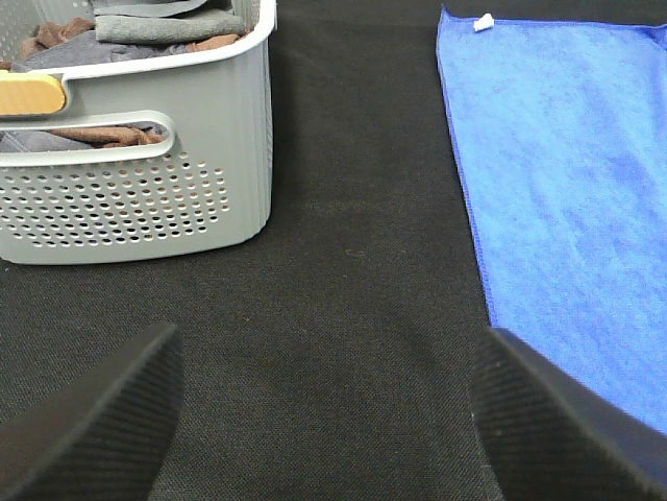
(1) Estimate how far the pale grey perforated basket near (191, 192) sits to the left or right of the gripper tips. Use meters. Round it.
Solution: Close to 0.10 meters to the left.
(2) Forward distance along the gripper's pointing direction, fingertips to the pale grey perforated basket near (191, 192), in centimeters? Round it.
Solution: About 26 centimeters, forward only.
